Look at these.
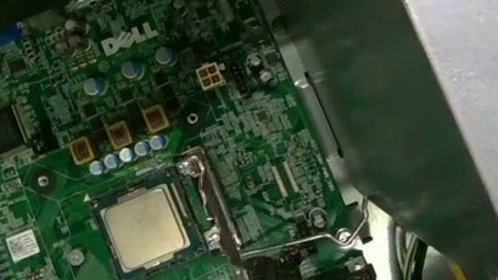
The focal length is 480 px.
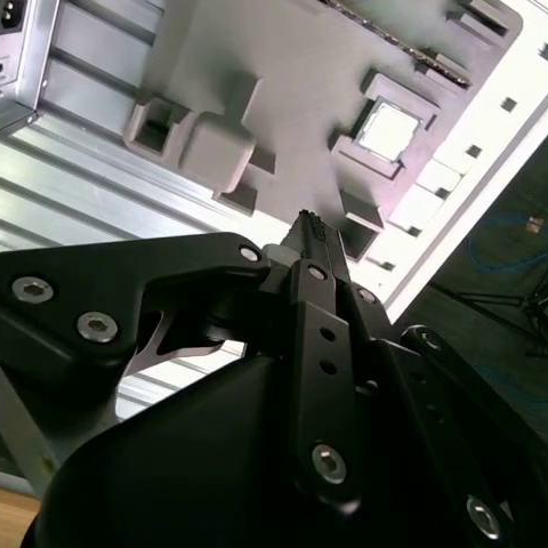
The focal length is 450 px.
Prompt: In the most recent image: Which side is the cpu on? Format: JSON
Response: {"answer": "right"}

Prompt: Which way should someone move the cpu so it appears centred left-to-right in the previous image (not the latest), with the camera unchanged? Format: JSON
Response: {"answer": "right"}

